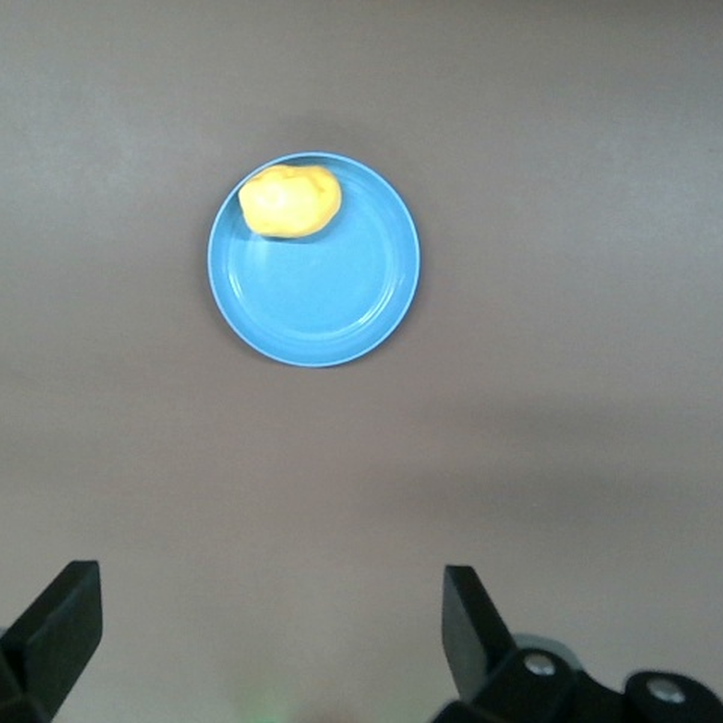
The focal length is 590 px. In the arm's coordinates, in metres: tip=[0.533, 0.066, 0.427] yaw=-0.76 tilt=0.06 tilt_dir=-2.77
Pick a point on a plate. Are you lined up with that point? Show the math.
Plate: pixel (329, 286)
Spot straight below the gripper: (310, 354)
Offset right in the picture ≈ 0.019 m
Offset up in the picture ≈ 0.065 m
Picture right, in the arm's axes = (cos(yaw), sin(yaw)) = (cos(-0.76), sin(-0.76)) = (0.725, -0.689)
Picture up, in the arm's axes = (-sin(yaw), cos(yaw)) = (0.689, 0.725)
Move = offset right × picture right + offset up × picture up = 0.019 × (0.725, -0.689) + 0.065 × (0.689, 0.725) = (0.059, 0.034) m
New position = tip + move = (0.533, 0.066) + (0.059, 0.034) = (0.592, 0.100) m
Distance to move = √(0.059² + 0.034²) = 0.068 m
Lined up (within 0.02 m)? 0.068 ≥ 0.02, so no
